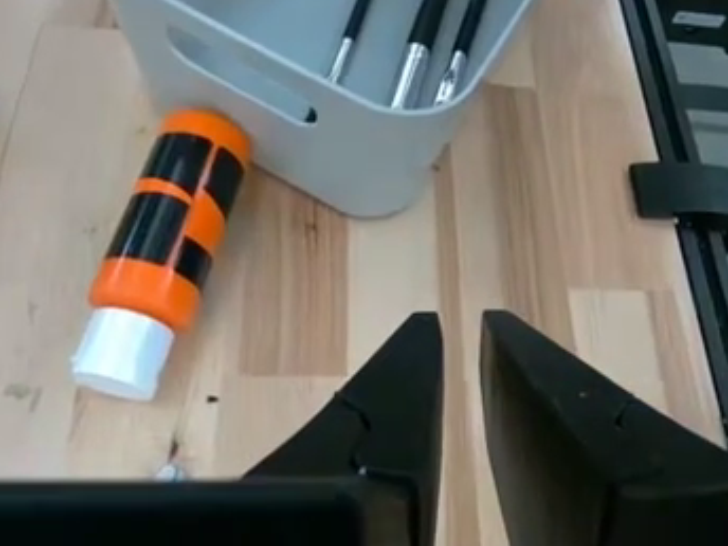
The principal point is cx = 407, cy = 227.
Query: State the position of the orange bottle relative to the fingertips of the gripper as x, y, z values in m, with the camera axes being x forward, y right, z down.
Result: (0.114, -0.087, -0.017)
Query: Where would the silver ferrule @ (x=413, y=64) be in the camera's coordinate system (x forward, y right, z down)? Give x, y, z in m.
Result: (0.302, 0.003, -0.071)
